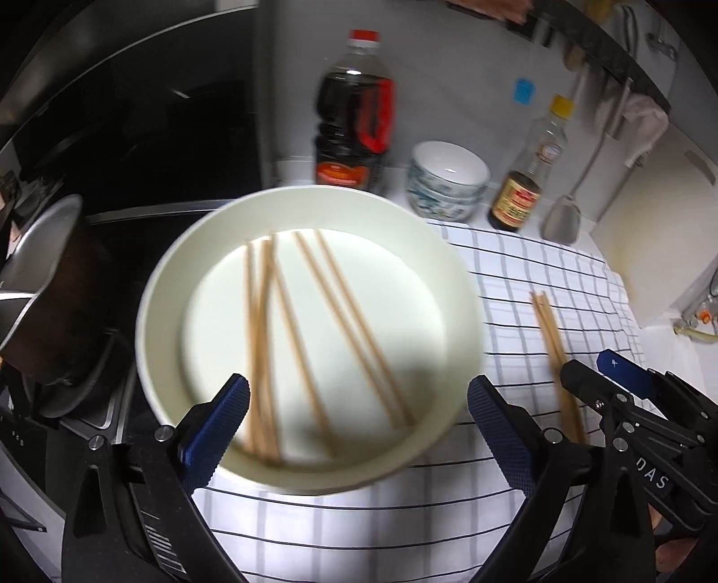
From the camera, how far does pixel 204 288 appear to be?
0.854 feet

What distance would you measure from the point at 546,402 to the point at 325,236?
334 millimetres

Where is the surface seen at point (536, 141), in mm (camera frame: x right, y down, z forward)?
(254, -226, 285)

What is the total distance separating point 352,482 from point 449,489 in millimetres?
122

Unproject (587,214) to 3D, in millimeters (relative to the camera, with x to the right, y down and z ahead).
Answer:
(539, -203, 459)

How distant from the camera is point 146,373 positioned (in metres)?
0.150

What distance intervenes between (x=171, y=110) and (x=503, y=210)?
20.44 inches

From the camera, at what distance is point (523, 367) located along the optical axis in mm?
279

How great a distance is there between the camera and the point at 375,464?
16.8 centimetres

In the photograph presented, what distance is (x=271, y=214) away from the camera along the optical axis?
29.2 cm

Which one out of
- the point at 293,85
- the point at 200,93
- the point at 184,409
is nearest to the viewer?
the point at 184,409

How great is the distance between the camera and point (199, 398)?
19.9 centimetres

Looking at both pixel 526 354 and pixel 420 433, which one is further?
pixel 526 354

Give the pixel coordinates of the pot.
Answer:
[36,287]

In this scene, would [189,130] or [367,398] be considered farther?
[189,130]

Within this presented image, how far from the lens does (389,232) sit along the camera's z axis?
0.303m

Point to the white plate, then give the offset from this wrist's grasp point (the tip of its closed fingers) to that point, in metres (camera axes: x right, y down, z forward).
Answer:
(162, 278), offset (-0.178, -0.055, 0.073)

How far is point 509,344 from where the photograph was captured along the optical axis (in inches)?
11.61

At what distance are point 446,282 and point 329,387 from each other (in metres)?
0.150
